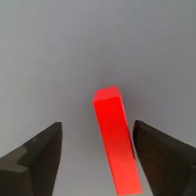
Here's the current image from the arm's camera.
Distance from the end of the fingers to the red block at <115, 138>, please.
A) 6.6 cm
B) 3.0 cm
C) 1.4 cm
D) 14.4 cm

C

